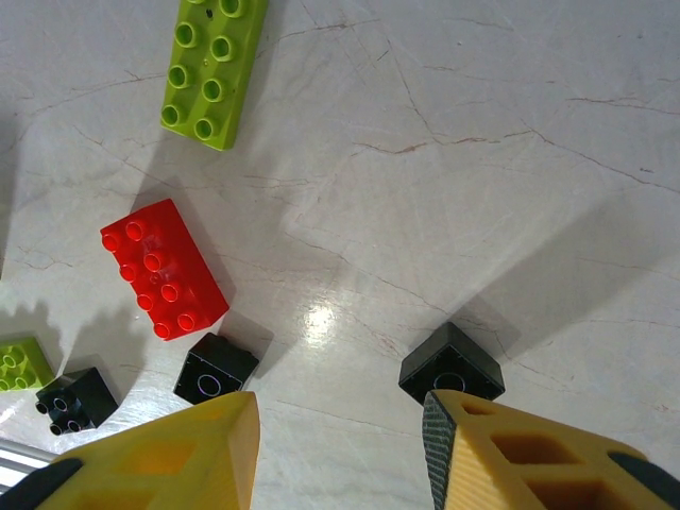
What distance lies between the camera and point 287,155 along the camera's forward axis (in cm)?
18.3

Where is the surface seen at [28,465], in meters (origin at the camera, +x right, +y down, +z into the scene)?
(-0.230, 0.157, 0.311)

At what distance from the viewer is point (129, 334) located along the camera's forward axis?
0.24 metres

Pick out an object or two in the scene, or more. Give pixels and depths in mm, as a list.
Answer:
- studded black cube (74,398): 243 mm
- green lego (213,66): 167 mm
- red lego (162,267): 191 mm

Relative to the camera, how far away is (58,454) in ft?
0.98

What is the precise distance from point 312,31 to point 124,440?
155mm

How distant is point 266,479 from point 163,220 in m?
0.17

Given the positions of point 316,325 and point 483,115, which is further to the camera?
point 316,325

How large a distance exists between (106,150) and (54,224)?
2.33 inches

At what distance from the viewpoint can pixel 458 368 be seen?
0.17 meters

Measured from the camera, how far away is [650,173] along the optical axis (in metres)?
0.15

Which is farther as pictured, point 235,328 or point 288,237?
point 235,328

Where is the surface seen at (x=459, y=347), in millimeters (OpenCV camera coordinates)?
(51, 37, 170)

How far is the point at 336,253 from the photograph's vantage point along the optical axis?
7.59 inches

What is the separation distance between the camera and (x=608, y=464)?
0.06m

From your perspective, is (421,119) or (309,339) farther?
(309,339)

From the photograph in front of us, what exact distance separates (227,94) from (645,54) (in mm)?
152

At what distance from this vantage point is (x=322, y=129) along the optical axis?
176mm
